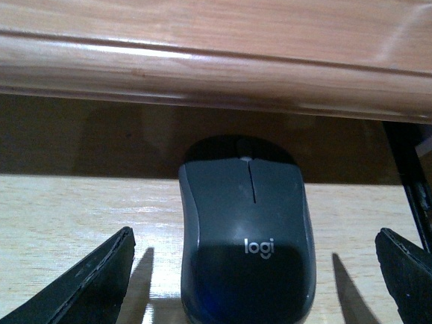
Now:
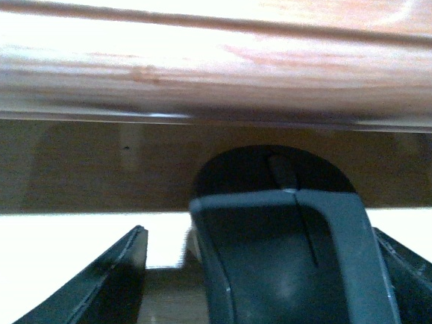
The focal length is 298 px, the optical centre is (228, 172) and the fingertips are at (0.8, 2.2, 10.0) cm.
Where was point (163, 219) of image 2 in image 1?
[164, 183]
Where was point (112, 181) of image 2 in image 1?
[133, 158]
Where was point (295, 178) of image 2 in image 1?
[251, 152]
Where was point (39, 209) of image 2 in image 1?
[84, 173]
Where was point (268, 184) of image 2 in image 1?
[232, 155]
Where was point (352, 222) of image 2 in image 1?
[287, 181]
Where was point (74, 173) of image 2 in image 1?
[108, 151]
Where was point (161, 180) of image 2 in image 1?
[164, 158]
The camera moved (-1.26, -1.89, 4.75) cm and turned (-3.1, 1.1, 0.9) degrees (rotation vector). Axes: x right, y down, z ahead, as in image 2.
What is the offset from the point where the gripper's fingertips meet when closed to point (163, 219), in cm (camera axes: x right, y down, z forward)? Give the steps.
Same point in image 1: (164, 183)
Lens distortion: small
With the camera's turn undone = (164, 183) rotated by (3.1, -1.1, -0.9) degrees = (158, 168)
Shift in y = 168 - 219 = -51 px
Pixels from centre = 168 - 172 = -4 px
Depth = (focal length × move down - pixels from centre × move ahead) / shift = (298 × (-1.89) - (-4) × 4.75) / (-51) = (-563.22 - (-19)) / (-51) = -544.22 / (-51) = 10.7 cm
Right of the camera = (x - centre x) × depth / focal length = (163 - 228) × 10.7 / 298 = -2.3 cm
Down from the camera = (y - centre y) × depth / focal length = (219 - 172) × 10.7 / 298 = 1.7 cm
Offset = (right, down, depth) - fingertips = (-2.3, 1.7, 10.7) - (0.8, 2.2, 10.0) = (-3.1, -0.5, 0.7) cm
If I closed now, would that point be between the fingertips? maybe
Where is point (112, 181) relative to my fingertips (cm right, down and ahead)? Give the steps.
Same point in image 1: (133, 158)
Lens distortion: small
With the camera's turn undone = (133, 158) rotated by (3.1, -1.1, -0.9) degrees = (126, 143)
Shift in y = 143 - 181 = -38 px
Pixels from centre = 143 - 172 = -29 px
Depth = (focal length × move down - pixels from centre × move ahead) / shift = (298 × (-1.89) - (-29) × 4.75) / (-38) = (-563.22 - (-137.75)) / (-38) = -425.47 / (-38) = 11.2 cm
Right of the camera = (x - centre x) × depth / focal length = (112 - 228) × 11.2 / 298 = -4.4 cm
Down from the camera = (y - centre y) × depth / focal length = (181 - 172) × 11.2 / 298 = 0.3 cm
Offset = (right, down, depth) - fingertips = (-4.4, 0.3, 11.2) - (0.8, 2.2, 10.0) = (-5.2, -1.9, 1.2) cm
If I closed now, would that point be between the fingertips? no
